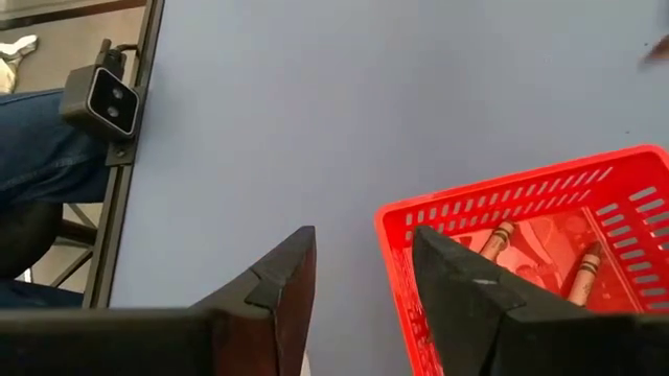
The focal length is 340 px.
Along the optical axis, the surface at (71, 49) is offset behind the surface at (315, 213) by 132.2 centimeters.
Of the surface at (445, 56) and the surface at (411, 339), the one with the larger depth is the surface at (445, 56).
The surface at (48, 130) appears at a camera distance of 51.6 centimeters.
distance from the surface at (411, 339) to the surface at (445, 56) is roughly 22.7 centimeters
